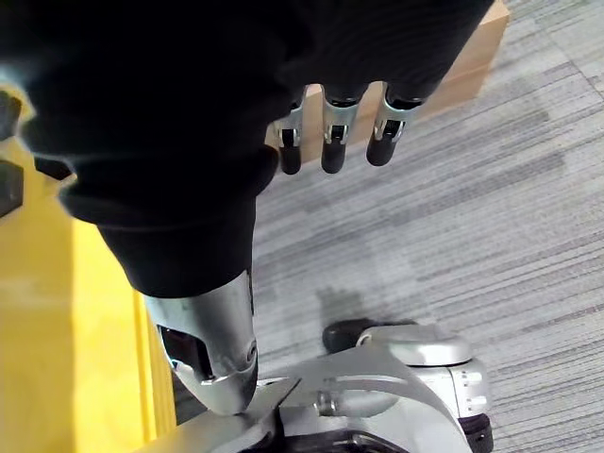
Q1. What is the depth value of the point at (x=417, y=253) (m)? No need to be exact. Digits only.
A1. 0.58

Q2. In this picture, how far from the camera is the point at (x=143, y=379) (m)? No need to be exact. Digits only.
A2. 0.45

Q3. Can you estimate how far the point at (x=143, y=379) is from the point at (x=63, y=232) (m)? No need to be exact. Digits only.
A3. 0.35

Q4. How far off is the point at (x=63, y=232) from whoever took this picture (m)? No need to be exact. Digits only.
A4. 0.58

Q5. Using depth, how far is the point at (x=410, y=82) from the point at (x=511, y=91) (m)? No need to be exact. Digits only.
A5. 0.74

